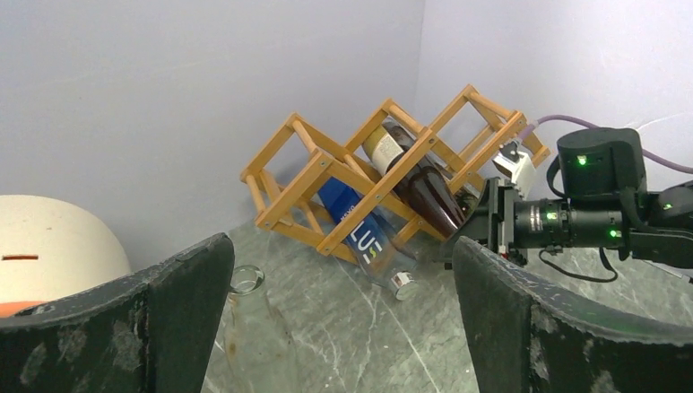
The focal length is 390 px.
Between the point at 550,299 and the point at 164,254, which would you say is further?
the point at 164,254

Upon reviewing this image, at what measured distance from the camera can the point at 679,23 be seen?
532mm

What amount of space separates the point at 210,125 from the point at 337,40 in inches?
10.85

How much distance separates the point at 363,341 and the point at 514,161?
0.309 meters

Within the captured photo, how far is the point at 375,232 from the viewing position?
551 mm

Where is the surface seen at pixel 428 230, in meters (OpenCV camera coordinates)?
(0.137, 0.056, 0.636)

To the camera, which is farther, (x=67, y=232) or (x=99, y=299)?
(x=67, y=232)

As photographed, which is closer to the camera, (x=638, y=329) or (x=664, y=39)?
(x=638, y=329)

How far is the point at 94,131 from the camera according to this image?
1.622 ft

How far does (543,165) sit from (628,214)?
1.399 feet

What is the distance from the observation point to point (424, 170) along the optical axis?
1.840ft

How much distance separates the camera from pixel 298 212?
2.159 ft

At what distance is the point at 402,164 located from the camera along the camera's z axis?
0.529 meters

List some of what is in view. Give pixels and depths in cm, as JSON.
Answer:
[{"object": "wine bottle", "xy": [421, 189], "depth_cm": 55.0}, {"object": "blue bottle", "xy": [362, 235], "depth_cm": 56.2}]

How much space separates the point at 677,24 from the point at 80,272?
79.6 cm

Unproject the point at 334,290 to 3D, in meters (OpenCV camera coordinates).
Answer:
(-0.017, 0.145, 0.598)

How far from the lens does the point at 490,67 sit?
0.764 m

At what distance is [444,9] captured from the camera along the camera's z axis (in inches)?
31.01
